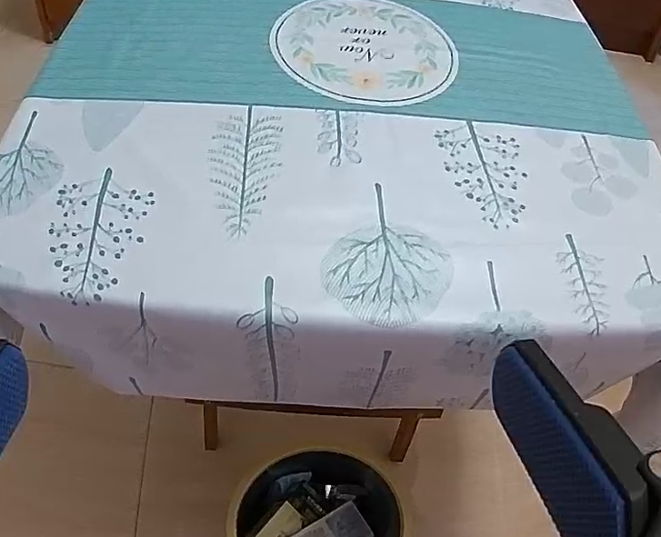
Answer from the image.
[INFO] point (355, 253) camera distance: 41.5 centimeters
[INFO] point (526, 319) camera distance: 39.8 centimeters
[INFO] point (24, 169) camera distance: 42.4 centimeters
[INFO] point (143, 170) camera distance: 43.8 centimeters
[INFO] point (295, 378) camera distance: 44.8 centimeters
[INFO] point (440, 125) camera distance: 50.0 centimeters
